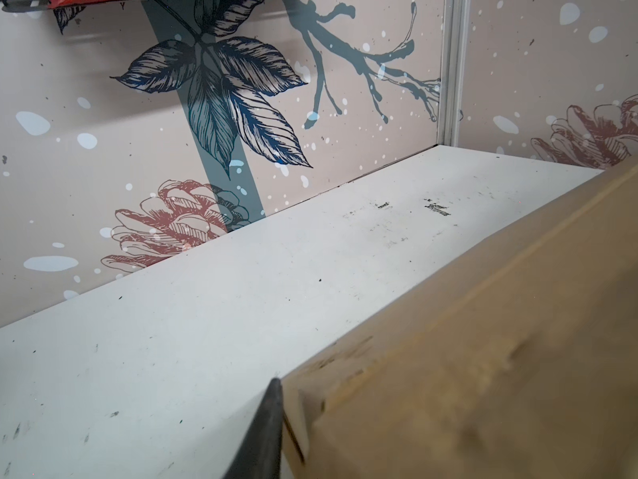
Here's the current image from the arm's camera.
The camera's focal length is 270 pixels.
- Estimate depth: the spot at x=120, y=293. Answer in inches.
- 16.2 in
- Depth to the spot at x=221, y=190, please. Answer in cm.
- 53.3 cm
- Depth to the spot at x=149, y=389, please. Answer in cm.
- 26.8 cm
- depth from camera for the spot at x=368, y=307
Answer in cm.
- 31.6 cm
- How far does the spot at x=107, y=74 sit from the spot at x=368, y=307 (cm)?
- 49.1 cm
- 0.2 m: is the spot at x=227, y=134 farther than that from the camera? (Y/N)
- Y
